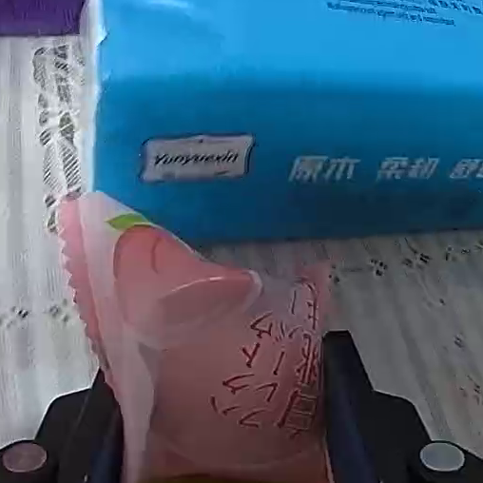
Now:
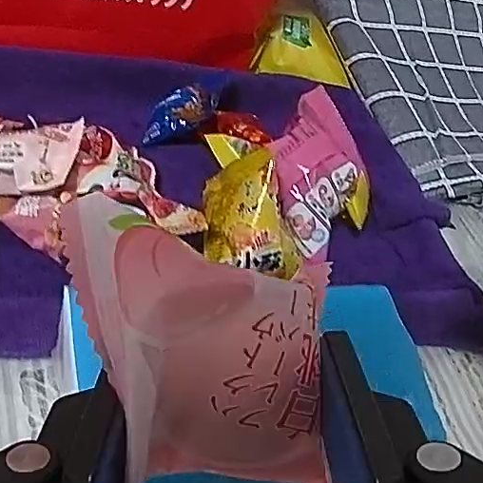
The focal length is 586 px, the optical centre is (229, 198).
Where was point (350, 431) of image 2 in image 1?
on the gripper
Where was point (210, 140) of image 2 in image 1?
out of view
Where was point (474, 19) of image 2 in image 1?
out of view
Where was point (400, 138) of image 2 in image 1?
out of view
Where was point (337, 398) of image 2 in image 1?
on the gripper
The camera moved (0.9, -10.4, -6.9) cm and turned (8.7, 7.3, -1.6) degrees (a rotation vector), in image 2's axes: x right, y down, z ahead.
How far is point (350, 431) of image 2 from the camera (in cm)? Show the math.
Match in image 1: it moves with the camera, so can't triangulate
Estimated depth ≈ 8.3 cm
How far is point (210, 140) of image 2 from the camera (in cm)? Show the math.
Match in image 1: out of view, so can't triangulate
Estimated depth ≈ 36.0 cm
